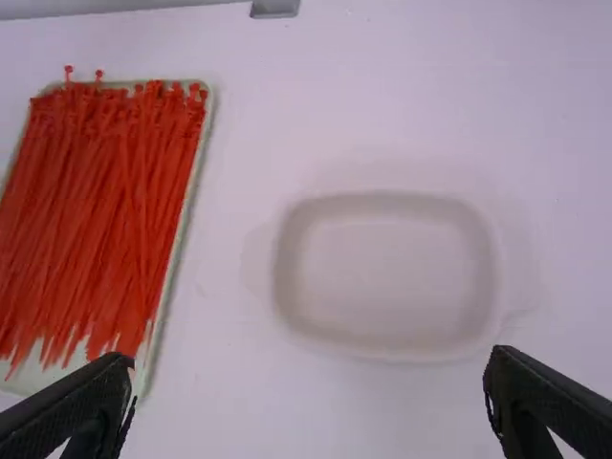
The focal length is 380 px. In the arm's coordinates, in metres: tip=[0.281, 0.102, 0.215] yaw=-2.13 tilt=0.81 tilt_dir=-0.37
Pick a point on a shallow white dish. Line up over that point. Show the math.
Shallow white dish: at (385, 274)
Going straight down, the gripper lands at: (368, 365)
Offset right in the picture ≈ 0.021 m
Offset up in the picture ≈ 0.079 m
Picture right, in the arm's axes = (cos(yaw), sin(yaw)) = (cos(-2.13), sin(-2.13)) = (-0.531, -0.848)
Picture up, in the arm's axes = (-sin(yaw), cos(yaw)) = (0.848, -0.531)
Move = offset right × picture right + offset up × picture up = 0.021 × (-0.531, -0.848) + 0.079 × (0.848, -0.531) = (0.056, -0.060) m
Goal = tip + move = (0.281, 0.102) + (0.056, -0.060) = (0.337, 0.042) m
Distance to move = √(0.056² + (-0.060)²) = 0.082 m
Lined up already (within 0.02 m)? 0.082 ≥ 0.02, so no
